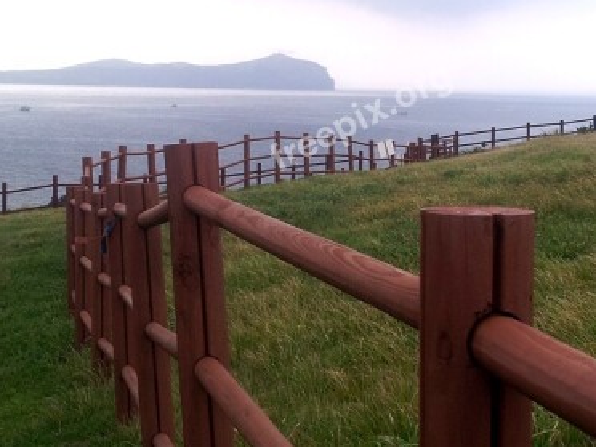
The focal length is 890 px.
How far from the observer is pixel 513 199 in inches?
396

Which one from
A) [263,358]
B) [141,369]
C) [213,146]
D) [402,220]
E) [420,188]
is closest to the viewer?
[213,146]

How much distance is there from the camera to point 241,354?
582 centimetres

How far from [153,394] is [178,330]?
119 cm

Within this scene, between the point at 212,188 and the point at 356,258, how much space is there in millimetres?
1209

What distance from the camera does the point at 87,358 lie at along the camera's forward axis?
22.4 feet

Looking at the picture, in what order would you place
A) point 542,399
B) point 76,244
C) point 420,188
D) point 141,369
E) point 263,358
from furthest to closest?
point 420,188
point 76,244
point 263,358
point 141,369
point 542,399

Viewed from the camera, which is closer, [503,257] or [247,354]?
[503,257]

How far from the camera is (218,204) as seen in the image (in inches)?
99.0

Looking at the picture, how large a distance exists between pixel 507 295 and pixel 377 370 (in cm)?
378

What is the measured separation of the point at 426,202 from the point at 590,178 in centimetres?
202

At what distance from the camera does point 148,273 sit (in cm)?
388

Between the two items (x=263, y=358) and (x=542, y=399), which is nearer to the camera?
(x=542, y=399)

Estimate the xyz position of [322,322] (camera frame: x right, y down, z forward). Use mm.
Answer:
(175, 666, 6091)

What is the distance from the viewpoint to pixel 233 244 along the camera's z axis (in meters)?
10.5

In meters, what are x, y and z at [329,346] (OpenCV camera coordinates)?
(0.20, 0.77, 5.70)

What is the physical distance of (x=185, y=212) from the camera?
9.08 ft

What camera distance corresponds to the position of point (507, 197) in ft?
33.9

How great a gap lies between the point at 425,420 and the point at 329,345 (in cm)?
447

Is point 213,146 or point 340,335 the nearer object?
point 213,146

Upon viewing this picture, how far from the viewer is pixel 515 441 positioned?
1239mm

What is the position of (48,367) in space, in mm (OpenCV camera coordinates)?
(-1844, 1070, 7028)

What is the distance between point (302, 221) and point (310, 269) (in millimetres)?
9914
